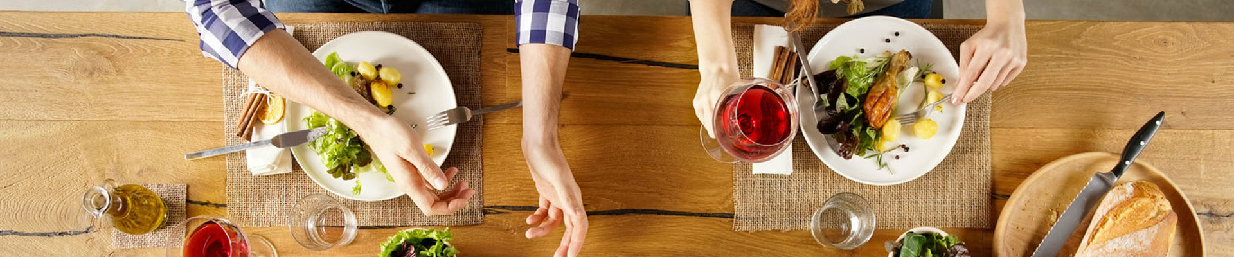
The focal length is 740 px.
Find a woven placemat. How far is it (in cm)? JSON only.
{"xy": [891, 202], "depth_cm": 123.2}
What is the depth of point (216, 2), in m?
1.044
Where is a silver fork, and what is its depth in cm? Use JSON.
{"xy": [464, 114], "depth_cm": 114.5}
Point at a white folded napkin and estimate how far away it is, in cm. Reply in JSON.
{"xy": [761, 70], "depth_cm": 120.2}
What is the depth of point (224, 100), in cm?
118.3
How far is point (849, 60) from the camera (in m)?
1.177
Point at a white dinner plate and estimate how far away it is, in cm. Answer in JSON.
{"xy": [403, 105], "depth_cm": 116.6}
